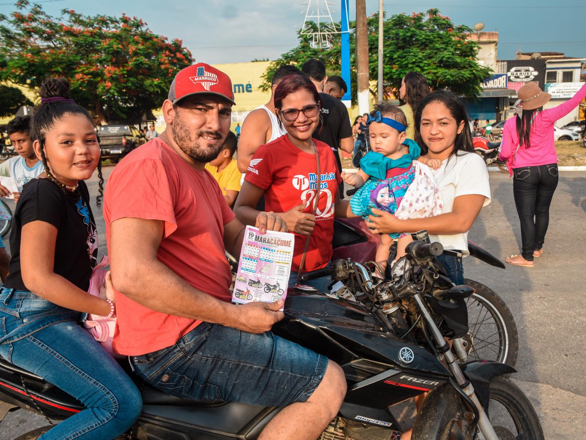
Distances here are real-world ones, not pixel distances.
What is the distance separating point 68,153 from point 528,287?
457cm

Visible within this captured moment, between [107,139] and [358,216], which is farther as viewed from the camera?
[107,139]

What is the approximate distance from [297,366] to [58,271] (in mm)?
1151

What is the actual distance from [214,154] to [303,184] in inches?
36.4

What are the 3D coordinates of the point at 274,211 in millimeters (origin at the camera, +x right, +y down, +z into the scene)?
(-117, -55, 2894)

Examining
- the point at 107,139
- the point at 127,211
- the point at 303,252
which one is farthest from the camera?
the point at 107,139

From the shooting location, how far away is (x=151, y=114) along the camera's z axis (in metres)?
32.2

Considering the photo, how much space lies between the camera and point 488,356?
3499 mm

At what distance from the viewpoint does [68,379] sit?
1810mm

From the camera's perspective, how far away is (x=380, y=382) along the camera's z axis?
1873mm

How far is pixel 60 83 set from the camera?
247cm

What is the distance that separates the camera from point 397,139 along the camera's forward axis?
2875 mm

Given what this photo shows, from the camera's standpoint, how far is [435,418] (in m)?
1.94

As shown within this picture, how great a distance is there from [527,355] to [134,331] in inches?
122

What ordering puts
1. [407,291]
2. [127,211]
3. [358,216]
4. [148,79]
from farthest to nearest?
[148,79] > [358,216] > [407,291] > [127,211]

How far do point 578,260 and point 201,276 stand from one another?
209 inches

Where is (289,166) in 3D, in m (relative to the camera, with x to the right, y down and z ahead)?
(-0.02, -0.32, 2.81)

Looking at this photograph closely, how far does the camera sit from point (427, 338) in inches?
81.3

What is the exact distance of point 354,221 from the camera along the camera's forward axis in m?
3.30

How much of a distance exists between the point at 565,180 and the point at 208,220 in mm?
10665

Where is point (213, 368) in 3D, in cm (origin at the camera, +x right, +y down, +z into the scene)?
(-30, 57, 178)

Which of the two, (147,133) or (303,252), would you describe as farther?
(147,133)

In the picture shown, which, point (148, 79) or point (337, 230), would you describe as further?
point (148, 79)
